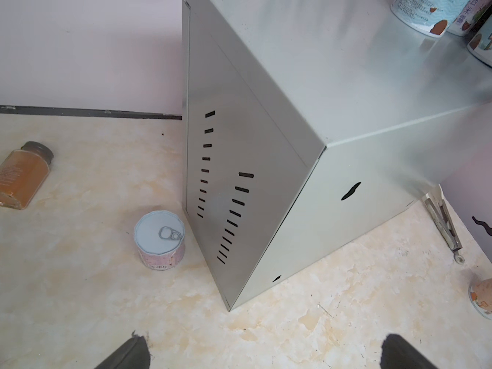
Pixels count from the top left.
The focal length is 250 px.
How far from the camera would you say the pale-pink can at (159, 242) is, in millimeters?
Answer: 380 millimeters.
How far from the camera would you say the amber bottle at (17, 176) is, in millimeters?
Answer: 390 millimeters.
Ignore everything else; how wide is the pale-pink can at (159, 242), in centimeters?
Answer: 7.2 centimeters.
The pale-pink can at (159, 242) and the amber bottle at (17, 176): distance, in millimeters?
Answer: 247 millimeters.
